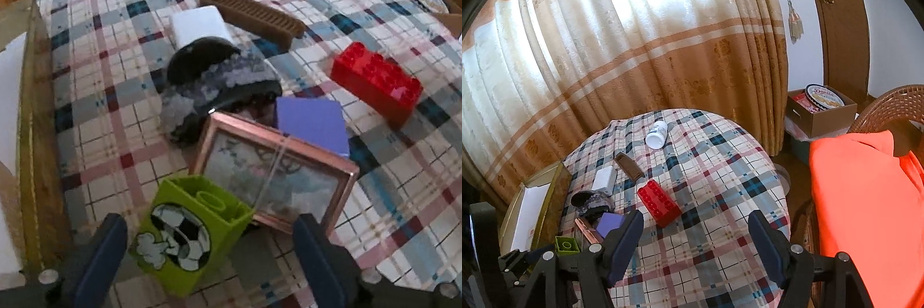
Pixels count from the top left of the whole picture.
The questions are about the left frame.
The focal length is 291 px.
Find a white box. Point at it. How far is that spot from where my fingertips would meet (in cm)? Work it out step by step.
Where the fingertips would meet: at (206, 219), depth ≈ 13.1 cm
White box: at (200, 24), depth ≈ 19.6 cm
Ahead = object depth - fingertip depth = 19.6 - 13.1 = 6.5 cm
Right of the fingertips ≈ -0.5 cm
Down from the fingertips ≈ -12.0 cm
Straight-line distance = √(ahead² + right² + down²) = √(6.5² + (-0.5)² + (-12.0)²) = 13.7 cm
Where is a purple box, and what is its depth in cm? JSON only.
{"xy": [311, 124], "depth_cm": 14.5}
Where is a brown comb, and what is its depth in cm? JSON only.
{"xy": [253, 14], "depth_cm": 21.6}
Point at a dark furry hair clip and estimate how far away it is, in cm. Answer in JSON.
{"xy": [219, 86], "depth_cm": 15.3}
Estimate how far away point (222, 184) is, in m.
0.130
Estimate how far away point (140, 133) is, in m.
0.174
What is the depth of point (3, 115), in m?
0.176
